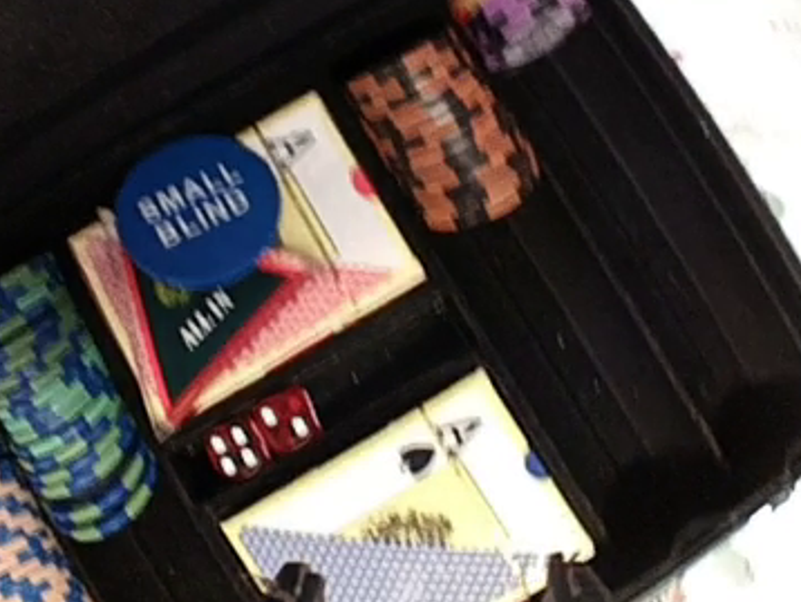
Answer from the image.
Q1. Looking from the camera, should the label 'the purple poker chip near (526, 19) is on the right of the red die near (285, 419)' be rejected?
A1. No.

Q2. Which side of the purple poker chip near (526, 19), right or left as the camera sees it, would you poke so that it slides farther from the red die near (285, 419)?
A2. Left.

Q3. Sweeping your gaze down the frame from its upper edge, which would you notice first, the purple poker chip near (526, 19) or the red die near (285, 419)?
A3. The purple poker chip.

